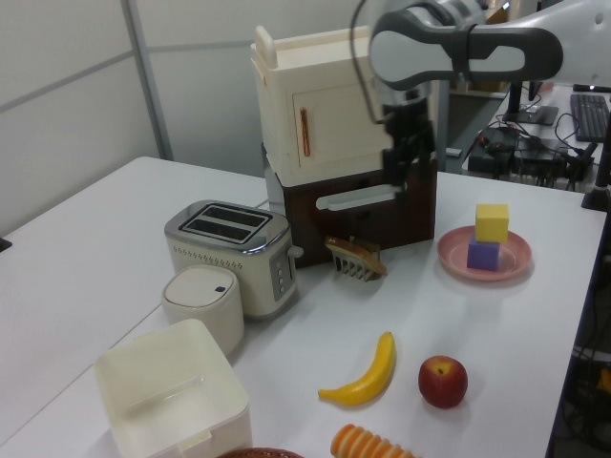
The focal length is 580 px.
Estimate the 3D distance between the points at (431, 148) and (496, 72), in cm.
34.8
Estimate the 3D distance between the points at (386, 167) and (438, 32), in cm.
27.1
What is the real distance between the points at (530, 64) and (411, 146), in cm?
31.5
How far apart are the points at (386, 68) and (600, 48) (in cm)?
25.6
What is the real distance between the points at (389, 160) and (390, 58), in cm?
21.2
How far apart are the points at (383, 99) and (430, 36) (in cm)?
20.6
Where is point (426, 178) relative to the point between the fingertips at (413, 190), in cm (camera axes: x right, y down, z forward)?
2.7, -2.2, 2.6
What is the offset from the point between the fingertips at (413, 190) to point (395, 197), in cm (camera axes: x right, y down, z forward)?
-3.8, 1.4, -4.1
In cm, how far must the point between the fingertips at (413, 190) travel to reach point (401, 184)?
6.4
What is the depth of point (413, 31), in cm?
73.1
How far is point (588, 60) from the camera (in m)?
0.635
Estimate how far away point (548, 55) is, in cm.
64.1
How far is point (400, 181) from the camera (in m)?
0.948
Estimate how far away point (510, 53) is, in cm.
66.3
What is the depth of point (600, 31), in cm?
61.9
